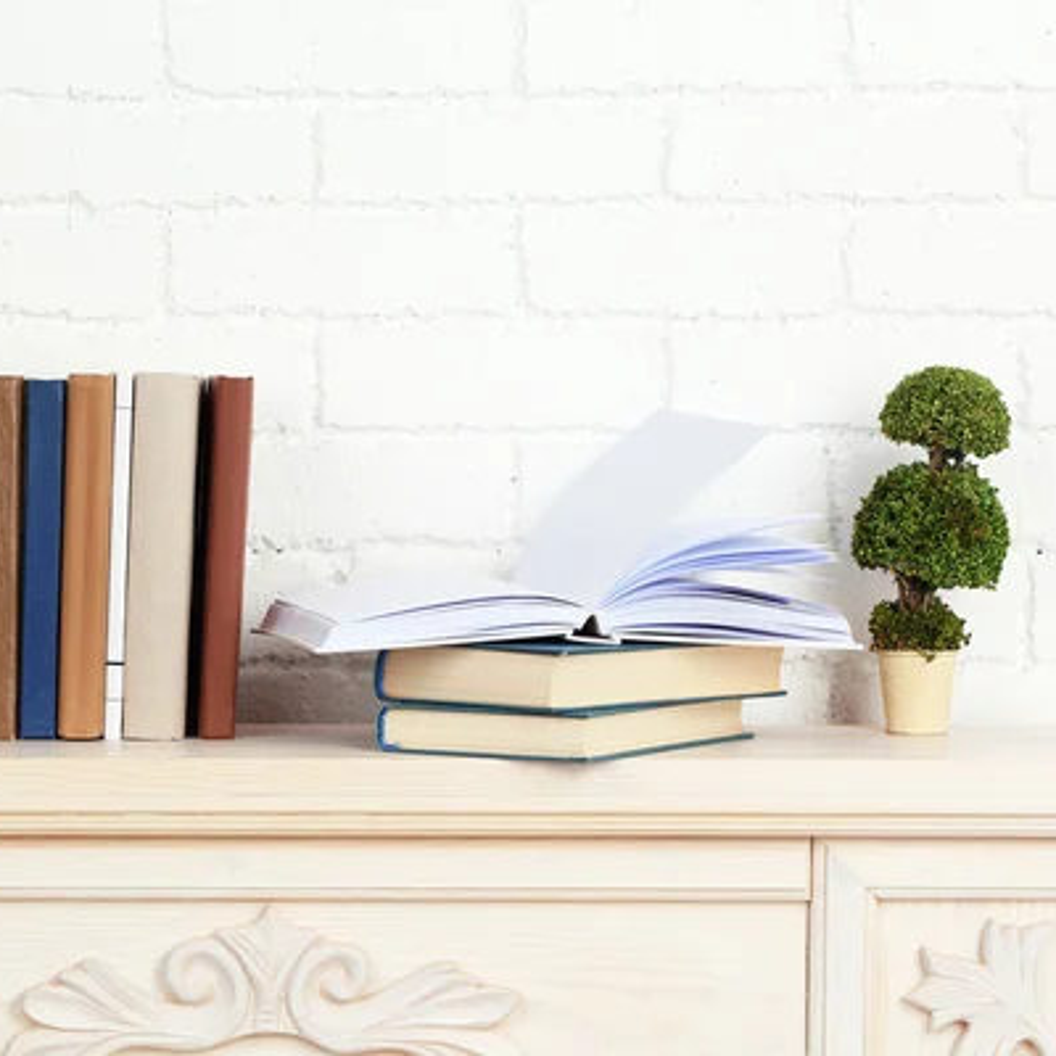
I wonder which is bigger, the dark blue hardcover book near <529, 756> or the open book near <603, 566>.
The open book

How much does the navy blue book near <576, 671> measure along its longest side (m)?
0.21 m

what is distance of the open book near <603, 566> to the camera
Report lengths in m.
1.47 m

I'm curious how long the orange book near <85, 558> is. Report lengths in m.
0.20 m

